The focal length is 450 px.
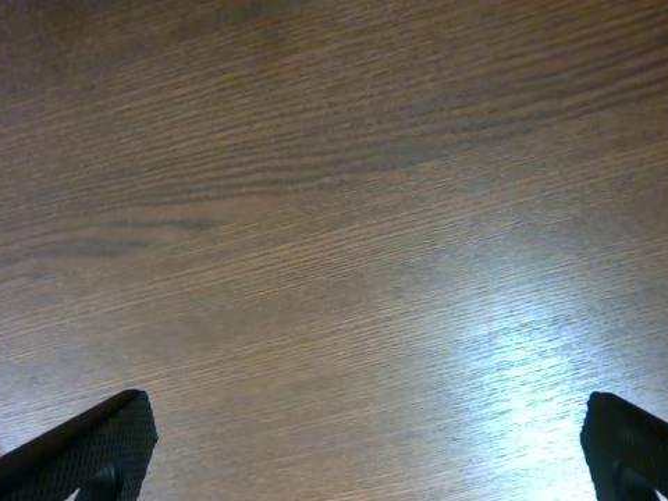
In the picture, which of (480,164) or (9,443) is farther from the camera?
(9,443)

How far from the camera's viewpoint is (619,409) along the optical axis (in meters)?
0.079

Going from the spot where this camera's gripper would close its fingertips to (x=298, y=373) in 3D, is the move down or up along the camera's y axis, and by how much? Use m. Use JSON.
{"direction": "down", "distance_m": 0.035}

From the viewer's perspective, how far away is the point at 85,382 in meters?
0.266

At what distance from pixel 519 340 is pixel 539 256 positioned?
49 mm

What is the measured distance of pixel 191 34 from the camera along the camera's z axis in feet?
0.697

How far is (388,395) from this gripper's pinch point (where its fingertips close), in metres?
0.175

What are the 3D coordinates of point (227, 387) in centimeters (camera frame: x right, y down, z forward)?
(-6.0, 7.8, 26.3)

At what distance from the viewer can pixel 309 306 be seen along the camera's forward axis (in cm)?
24.7

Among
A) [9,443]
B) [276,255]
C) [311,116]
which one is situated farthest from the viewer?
[9,443]

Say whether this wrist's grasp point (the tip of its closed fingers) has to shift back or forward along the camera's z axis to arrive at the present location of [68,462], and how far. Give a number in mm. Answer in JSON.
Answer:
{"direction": "back", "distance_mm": 22}

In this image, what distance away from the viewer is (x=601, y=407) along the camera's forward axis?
0.278ft

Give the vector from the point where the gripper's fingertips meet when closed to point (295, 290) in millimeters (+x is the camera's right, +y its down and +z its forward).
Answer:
(-26, -13, 150)

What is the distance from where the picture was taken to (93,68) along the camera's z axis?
0.219m

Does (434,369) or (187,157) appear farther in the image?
(434,369)

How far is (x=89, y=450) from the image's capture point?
0.253ft

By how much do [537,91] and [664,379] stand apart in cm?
18.4

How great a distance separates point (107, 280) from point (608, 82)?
0.274 metres

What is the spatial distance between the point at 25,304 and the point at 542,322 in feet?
0.927

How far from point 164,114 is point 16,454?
0.184 meters

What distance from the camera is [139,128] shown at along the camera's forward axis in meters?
0.225

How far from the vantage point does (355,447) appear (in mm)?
271

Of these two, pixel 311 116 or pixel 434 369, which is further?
pixel 434 369

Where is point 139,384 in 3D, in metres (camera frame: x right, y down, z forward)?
(-0.110, 0.077, 0.265)

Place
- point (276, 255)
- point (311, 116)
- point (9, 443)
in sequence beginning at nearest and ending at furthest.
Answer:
1. point (311, 116)
2. point (276, 255)
3. point (9, 443)

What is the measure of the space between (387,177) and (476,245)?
59 millimetres

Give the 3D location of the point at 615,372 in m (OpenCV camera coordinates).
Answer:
(0.163, 0.071, 0.250)
